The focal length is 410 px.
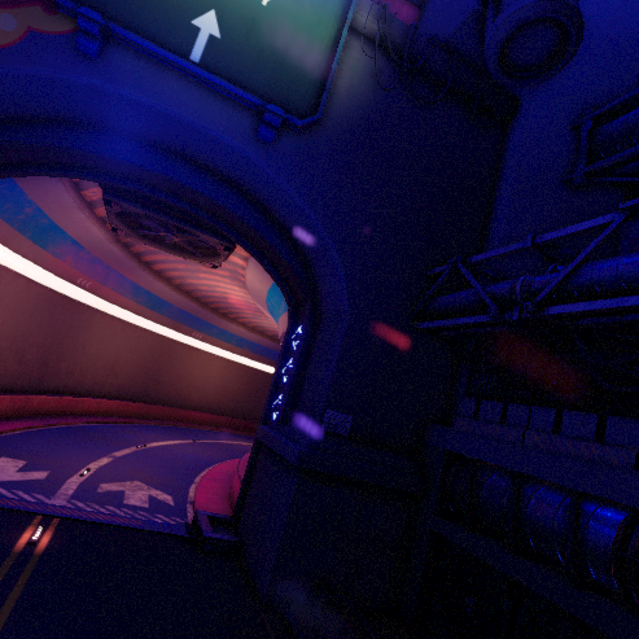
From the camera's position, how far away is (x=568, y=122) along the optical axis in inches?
600

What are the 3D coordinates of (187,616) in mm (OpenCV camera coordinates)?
(-3064, 6855, 9511)

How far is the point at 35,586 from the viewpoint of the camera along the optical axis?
29.2ft

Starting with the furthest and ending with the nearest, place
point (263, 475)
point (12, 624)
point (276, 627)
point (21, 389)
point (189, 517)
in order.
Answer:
point (21, 389) → point (189, 517) → point (263, 475) → point (276, 627) → point (12, 624)

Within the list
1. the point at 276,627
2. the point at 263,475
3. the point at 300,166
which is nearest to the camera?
the point at 276,627

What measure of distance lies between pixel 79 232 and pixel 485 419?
69.1ft

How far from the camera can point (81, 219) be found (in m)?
19.9

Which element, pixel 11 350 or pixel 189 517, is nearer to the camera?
pixel 189 517

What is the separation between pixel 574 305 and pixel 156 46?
1202 cm

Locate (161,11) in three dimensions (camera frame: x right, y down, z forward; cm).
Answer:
(-429, -834, 1103)

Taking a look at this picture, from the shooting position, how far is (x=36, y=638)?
7.45 m

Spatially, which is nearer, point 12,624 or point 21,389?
point 12,624

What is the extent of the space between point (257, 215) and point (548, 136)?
11.0m

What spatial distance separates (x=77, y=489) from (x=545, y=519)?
15505 mm

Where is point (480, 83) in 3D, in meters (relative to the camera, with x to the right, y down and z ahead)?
(5.99, -8.82, 15.69)

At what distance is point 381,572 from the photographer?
12.4 m

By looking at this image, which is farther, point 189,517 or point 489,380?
point 189,517

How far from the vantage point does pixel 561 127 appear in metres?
15.3

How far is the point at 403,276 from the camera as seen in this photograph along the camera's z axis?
46.2 feet

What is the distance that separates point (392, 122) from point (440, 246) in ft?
15.2

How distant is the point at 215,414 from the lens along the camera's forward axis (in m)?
46.7

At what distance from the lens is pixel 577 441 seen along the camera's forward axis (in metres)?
9.31

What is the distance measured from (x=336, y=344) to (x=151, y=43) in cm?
975
